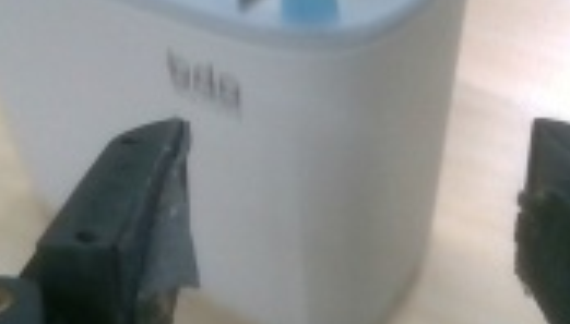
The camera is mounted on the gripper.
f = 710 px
How far does the white holder @ [227, 139] lie from the point of view of this shot (mm)? Answer in JSON.
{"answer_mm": 162}
pixel [414, 27] or pixel [181, 319] nearer to camera
Answer in JSON.
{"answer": "pixel [414, 27]"}
how far pixel [175, 70] from the white holder @ [227, 139]
[mm] Answer in JSON.
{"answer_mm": 19}
For pixel [493, 132] and pixel [394, 260], how much farther from the camera is the first (mm)? Answer in JSON.
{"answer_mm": 81}
